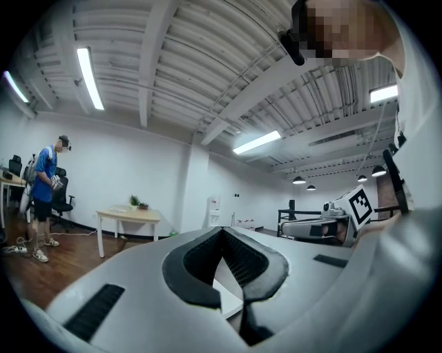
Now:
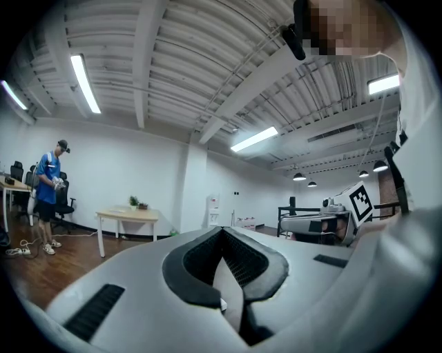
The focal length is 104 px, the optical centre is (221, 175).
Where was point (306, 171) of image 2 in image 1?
[306, 174]
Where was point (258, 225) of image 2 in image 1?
[258, 228]
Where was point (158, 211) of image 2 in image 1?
[158, 211]
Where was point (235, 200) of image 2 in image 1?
[236, 202]
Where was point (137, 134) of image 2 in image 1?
[140, 132]
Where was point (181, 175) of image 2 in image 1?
[182, 176]
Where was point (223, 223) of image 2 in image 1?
[223, 224]
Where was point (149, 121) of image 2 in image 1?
[152, 120]
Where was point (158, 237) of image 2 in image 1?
[159, 238]
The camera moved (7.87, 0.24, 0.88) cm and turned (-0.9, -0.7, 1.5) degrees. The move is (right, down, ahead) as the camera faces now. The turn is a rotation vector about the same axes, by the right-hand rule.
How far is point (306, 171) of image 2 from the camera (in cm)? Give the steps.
In image 1: (306, 174)
Lens distortion: too large to triangulate
Depth by eye: about 474.9 cm
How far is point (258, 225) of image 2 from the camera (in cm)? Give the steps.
In image 1: (258, 228)
Lens distortion: too large to triangulate
Depth by eye: about 397.0 cm
